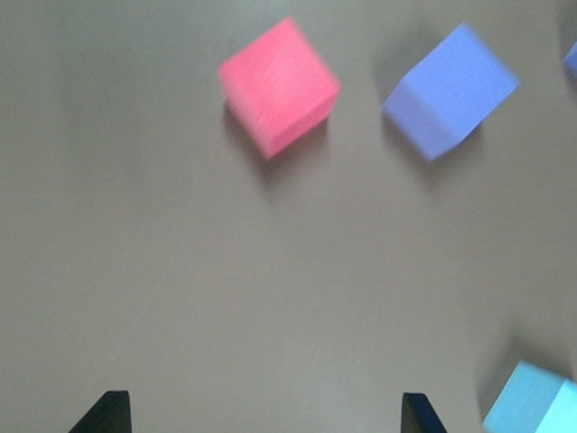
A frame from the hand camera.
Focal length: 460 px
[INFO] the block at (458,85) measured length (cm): 8.4
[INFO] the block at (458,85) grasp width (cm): 5.8
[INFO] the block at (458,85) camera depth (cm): 31.7
